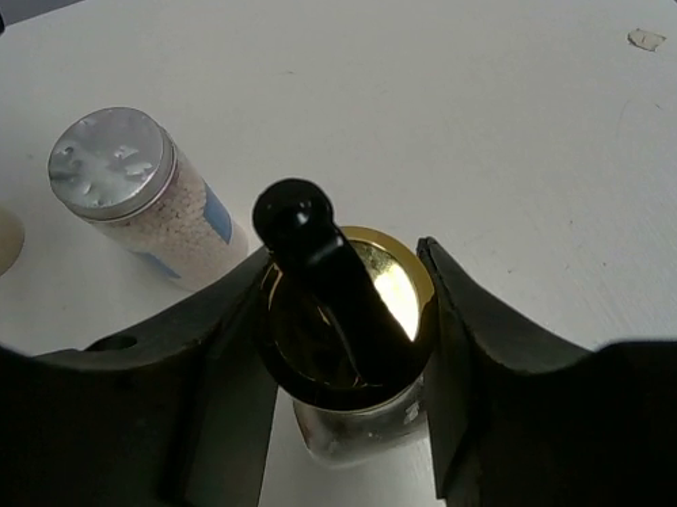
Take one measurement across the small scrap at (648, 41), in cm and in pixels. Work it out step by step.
True span ~ 2.9 cm
Edges: (627, 36), (661, 44)
Span in pixels = sqrt((661 - 627)**2 + (44 - 36)**2) = 35 px
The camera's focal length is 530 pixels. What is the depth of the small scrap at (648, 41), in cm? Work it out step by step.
Distance from the camera = focal length * true span / span in pixels = 530 * 2.9 / 35 = 43.9 cm
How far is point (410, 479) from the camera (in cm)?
32.0
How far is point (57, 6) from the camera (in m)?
0.52
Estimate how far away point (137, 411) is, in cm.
5.1
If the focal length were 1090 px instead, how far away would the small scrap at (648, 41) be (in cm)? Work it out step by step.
Distance from the camera = focal length * true span / span in pixels = 1090 * 2.9 / 35 = 90.3 cm
